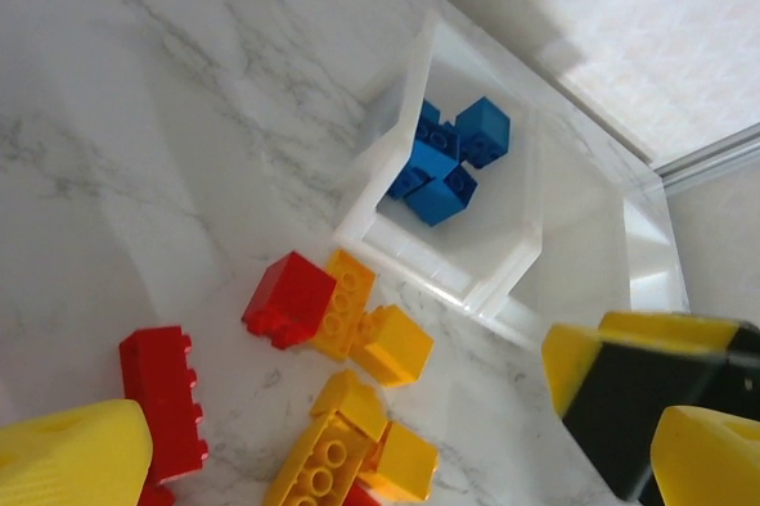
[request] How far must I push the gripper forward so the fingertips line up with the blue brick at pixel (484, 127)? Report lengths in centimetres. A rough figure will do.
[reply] Around 31cm
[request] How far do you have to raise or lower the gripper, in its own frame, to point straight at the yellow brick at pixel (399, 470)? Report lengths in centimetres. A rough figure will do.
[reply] Down: 16cm
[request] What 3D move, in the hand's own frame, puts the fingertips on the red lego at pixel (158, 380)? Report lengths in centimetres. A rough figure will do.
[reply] Left: 10cm / down: 7cm / forward: 9cm
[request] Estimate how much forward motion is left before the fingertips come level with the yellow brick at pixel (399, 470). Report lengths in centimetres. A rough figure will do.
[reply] Around 12cm
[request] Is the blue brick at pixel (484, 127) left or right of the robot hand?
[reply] Right
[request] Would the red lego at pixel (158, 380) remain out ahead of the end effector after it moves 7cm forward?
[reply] Yes
